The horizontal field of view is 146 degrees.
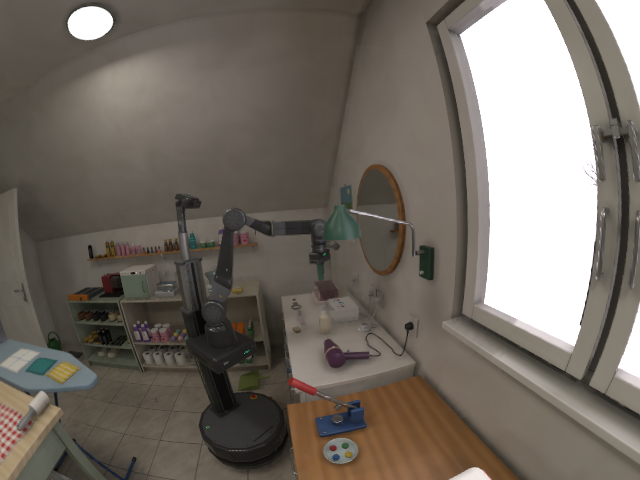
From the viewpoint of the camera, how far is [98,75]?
2.910ft

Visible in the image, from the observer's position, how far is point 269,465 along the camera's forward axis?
1.058m

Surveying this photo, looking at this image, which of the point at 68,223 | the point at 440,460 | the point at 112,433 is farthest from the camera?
the point at 68,223

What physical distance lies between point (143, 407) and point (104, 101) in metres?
2.344

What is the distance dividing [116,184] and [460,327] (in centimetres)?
249.8

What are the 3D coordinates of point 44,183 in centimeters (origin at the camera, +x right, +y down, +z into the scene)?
(-258.5, -53.0, 127.1)

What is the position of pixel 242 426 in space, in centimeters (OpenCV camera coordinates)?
(-46.0, 110.7, 115.1)

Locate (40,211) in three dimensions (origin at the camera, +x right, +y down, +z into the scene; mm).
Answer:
(-3017, -308, 1464)

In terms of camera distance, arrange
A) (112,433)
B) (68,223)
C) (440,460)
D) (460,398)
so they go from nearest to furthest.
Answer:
(440,460)
(460,398)
(112,433)
(68,223)

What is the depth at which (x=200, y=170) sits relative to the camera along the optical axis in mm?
1769

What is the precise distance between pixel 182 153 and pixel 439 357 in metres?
1.995

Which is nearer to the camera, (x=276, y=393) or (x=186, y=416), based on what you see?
(x=186, y=416)

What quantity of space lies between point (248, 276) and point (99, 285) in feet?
6.055

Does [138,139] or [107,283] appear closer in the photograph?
[138,139]

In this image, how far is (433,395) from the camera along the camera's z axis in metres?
0.754

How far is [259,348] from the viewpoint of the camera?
7.682 ft

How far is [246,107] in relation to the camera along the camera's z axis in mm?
1437

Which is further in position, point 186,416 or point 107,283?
point 107,283

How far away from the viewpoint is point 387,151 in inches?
42.65

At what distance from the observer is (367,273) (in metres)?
1.509

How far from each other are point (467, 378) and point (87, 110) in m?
2.517

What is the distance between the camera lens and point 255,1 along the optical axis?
0.848 m

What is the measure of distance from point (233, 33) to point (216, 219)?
164.4 cm
